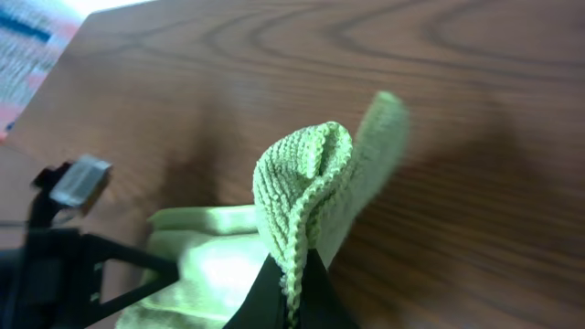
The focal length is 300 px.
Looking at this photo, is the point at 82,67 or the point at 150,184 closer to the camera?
the point at 150,184

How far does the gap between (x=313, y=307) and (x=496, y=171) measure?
0.579 feet

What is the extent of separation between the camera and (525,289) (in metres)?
0.155

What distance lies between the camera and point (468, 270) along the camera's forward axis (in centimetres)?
17.0

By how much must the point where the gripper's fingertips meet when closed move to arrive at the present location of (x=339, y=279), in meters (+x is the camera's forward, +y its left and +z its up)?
(0.106, -0.034, -0.044)

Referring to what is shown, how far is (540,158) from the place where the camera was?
0.573ft

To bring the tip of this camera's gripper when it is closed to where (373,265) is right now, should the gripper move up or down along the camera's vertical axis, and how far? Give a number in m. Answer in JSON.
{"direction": "down", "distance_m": 0.032}

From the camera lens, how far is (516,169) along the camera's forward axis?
0.583 ft

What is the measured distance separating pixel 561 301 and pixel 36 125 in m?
0.786

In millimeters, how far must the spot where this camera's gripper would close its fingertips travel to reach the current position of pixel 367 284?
117

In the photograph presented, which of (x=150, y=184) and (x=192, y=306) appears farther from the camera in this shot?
(x=150, y=184)

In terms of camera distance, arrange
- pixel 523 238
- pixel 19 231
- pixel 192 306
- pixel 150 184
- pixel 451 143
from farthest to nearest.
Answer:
pixel 19 231 → pixel 150 184 → pixel 192 306 → pixel 451 143 → pixel 523 238

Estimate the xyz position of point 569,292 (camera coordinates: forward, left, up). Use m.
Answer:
(0.147, -0.140, -0.065)

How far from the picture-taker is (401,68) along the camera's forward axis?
24.5 cm

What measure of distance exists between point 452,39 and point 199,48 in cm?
31.4

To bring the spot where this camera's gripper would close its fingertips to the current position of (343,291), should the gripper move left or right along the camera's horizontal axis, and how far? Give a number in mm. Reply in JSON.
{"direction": "right", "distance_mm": 36}

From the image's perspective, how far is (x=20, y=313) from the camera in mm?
175

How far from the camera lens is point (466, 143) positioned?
19.8 centimetres

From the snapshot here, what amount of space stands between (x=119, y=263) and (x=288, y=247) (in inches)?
11.84

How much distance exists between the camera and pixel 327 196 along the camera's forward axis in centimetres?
10.2

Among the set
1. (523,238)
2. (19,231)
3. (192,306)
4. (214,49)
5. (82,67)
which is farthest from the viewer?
(82,67)

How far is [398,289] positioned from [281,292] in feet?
0.472

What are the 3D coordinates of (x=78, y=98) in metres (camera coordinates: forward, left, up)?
(0.538, 0.388, 0.119)

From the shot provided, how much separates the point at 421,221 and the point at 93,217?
37.1cm

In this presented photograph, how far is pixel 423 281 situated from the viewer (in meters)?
0.178

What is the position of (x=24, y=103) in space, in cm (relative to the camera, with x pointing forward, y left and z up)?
(83.6, 75.6, 16.9)
